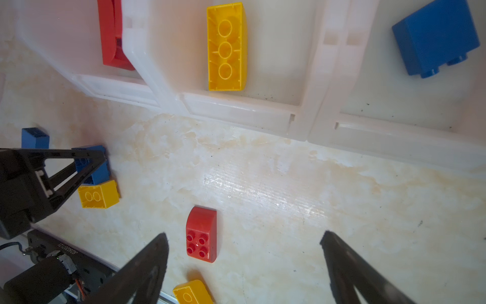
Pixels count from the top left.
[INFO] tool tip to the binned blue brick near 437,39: 17.7 cm
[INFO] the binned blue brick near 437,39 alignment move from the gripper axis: right: 13.2 cm, up: 9.6 cm
